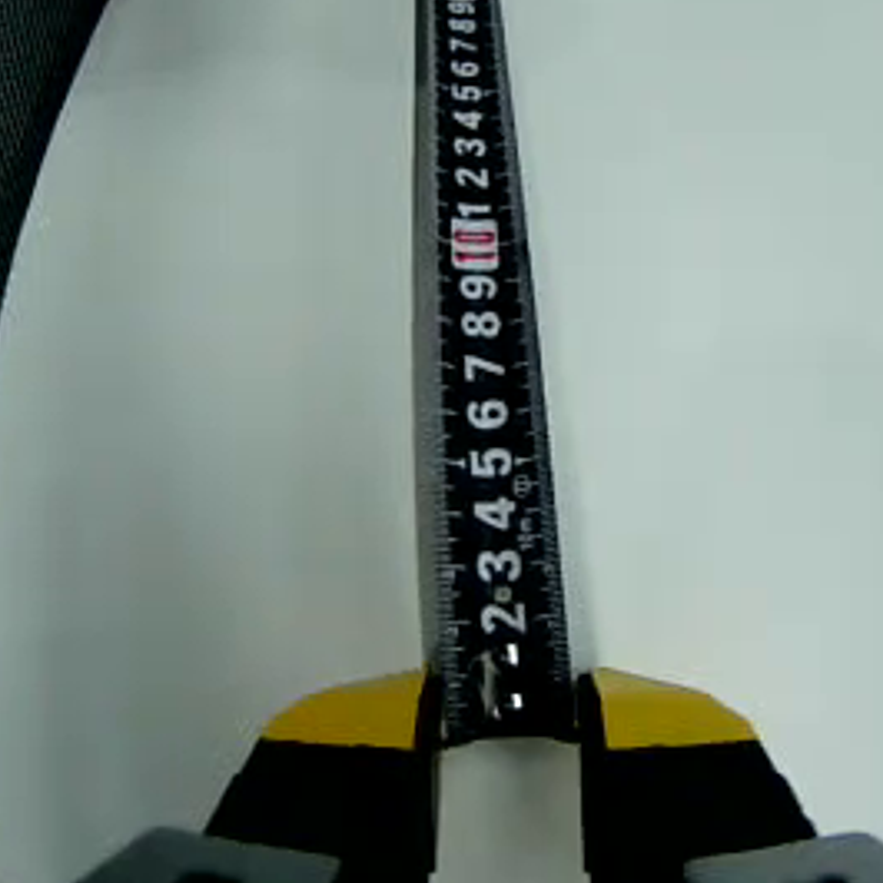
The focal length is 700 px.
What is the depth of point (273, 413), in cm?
15.3
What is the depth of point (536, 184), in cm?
17.7
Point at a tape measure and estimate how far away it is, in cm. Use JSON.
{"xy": [496, 629], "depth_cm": 11.8}
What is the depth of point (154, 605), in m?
0.134
